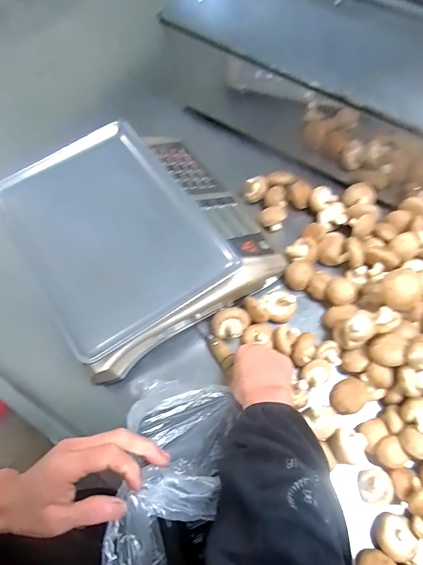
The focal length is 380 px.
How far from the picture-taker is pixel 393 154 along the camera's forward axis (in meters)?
0.646

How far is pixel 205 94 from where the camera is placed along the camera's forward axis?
797mm

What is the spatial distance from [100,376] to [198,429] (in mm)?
172

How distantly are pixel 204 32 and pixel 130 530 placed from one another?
28.62 inches

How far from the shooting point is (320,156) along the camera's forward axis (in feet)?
2.336

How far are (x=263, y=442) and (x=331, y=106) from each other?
0.645 m

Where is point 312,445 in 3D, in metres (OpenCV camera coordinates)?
(0.091, 0.147, 0.318)

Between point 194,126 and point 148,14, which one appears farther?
point 148,14

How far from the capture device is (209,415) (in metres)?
0.428

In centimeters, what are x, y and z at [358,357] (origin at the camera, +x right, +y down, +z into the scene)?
(20.8, 10.9, 51.3)

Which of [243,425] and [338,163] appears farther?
[338,163]

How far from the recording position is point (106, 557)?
30.3 cm

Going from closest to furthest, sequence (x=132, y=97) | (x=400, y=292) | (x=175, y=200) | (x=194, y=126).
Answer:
(x=400, y=292), (x=175, y=200), (x=194, y=126), (x=132, y=97)

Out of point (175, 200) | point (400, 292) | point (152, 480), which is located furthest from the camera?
point (175, 200)

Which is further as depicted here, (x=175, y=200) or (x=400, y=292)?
(x=175, y=200)

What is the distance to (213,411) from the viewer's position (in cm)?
43.2

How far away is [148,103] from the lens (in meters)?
0.892

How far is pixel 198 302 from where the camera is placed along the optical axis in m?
0.535

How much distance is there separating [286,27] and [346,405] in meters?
0.615

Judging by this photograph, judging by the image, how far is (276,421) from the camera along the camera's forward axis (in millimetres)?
353

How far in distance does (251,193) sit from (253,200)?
0.014 m

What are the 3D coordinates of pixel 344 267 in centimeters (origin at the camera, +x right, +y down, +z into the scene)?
(22.0, -1.9, 61.9)

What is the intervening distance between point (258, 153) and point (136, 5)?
0.919 m
